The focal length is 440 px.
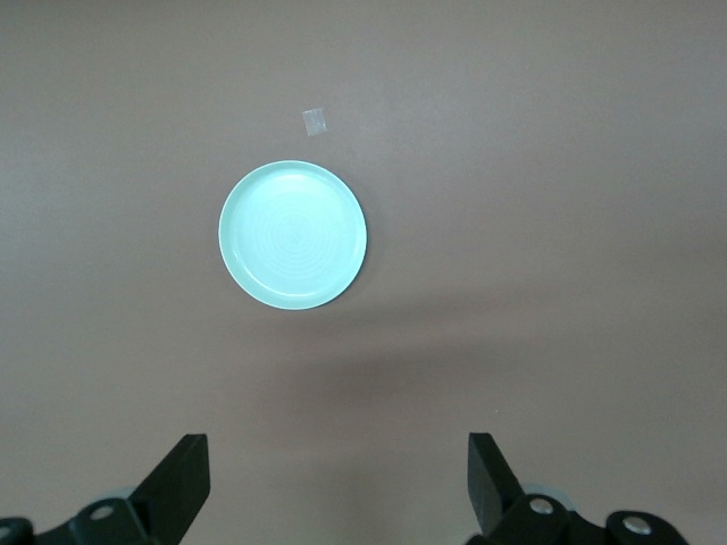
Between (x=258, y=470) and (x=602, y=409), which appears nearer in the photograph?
(x=602, y=409)

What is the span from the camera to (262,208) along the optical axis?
55.3 centimetres

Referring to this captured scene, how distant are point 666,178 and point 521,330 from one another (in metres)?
0.25

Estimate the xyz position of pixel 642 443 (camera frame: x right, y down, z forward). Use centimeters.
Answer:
(36.7, 22.1, 58.1)

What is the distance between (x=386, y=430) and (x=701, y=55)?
59.3 cm

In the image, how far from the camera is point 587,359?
56.7 cm

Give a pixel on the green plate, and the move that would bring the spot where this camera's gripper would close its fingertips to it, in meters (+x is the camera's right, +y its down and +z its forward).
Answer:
(291, 236), offset (-0.085, -0.114, 0.394)

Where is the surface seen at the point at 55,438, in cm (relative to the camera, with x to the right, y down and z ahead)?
(-44.5, 23.1, 62.3)

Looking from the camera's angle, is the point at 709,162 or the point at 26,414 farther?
the point at 26,414

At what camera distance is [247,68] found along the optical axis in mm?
529

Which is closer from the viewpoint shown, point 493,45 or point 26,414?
point 493,45

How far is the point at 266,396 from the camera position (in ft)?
1.96

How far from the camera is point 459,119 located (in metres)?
0.53

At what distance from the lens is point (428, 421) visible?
1.938 ft

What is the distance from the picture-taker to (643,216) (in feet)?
1.76

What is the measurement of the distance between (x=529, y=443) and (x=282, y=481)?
1.134 ft

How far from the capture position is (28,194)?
1.858 feet

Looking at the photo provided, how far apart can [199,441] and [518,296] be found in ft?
1.59
